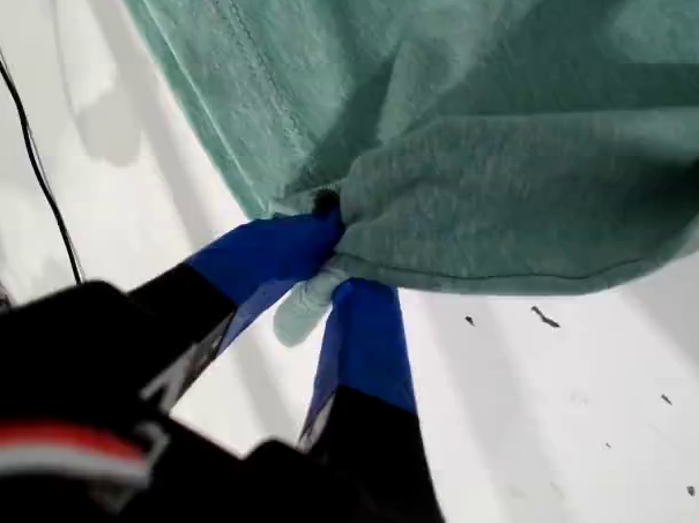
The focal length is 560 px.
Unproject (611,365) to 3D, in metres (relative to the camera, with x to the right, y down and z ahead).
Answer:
(0.089, 0.035, 0.193)

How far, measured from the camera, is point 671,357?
178 millimetres

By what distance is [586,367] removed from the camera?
200mm

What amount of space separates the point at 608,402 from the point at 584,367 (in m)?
0.015

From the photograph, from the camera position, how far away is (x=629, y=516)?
21.4 centimetres

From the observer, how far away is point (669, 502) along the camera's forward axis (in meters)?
0.200

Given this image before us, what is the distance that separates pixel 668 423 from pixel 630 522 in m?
0.052

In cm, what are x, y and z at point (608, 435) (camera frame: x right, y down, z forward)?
(9.3, 6.3, 20.6)

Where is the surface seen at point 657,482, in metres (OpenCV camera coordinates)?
(0.108, 0.077, 0.200)

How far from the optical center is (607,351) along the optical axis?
0.630ft

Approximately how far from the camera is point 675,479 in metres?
0.195

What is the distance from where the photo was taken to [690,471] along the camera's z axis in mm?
190

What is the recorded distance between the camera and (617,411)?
0.199m

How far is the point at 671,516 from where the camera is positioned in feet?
0.659
